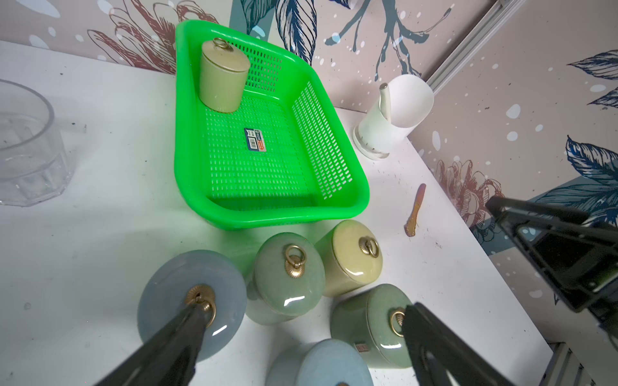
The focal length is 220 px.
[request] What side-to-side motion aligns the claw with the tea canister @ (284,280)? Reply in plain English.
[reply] Lining my fingers up with the tea canister @ (284,280) takes a sideways move of 2.0 centimeters to the left.
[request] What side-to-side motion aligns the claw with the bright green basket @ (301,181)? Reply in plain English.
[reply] Lining my fingers up with the bright green basket @ (301,181) takes a sideways move of 0.7 centimeters to the left.
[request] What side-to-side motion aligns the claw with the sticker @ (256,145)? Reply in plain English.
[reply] Lining my fingers up with the sticker @ (256,145) takes a sideways move of 9.2 centimeters to the left.
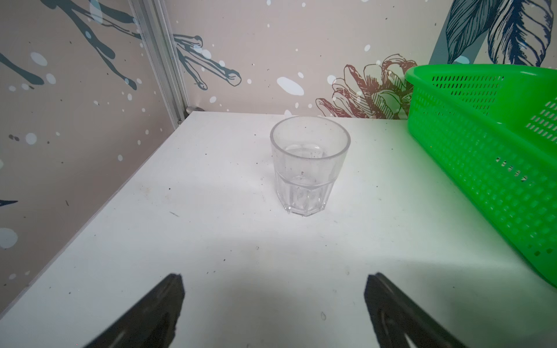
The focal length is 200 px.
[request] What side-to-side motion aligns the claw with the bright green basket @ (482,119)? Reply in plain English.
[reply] Lining my fingers up with the bright green basket @ (482,119) takes a sideways move of 21.8 centimeters to the right.
